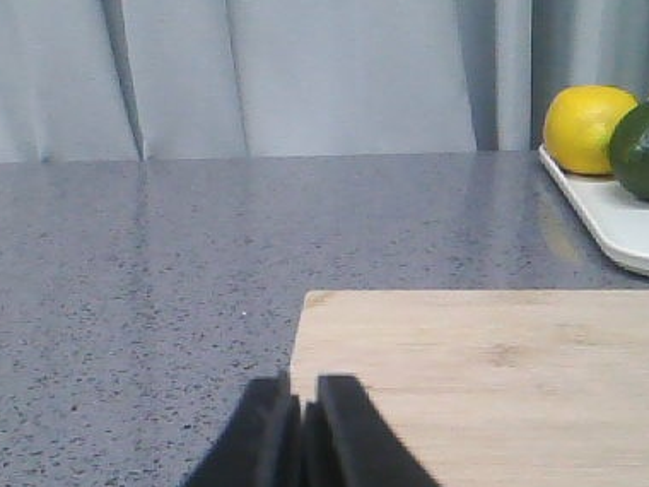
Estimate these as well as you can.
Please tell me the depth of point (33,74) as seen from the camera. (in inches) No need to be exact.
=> Around 26 in.
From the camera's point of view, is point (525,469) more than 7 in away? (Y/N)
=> Y
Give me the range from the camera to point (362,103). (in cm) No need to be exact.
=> About 69 cm from the camera.
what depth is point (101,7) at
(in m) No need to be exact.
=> The camera is 0.66 m from point (101,7).
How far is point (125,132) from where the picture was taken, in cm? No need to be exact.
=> Roughly 69 cm from the viewpoint.
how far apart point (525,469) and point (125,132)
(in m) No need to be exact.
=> Straight line: 0.52 m.
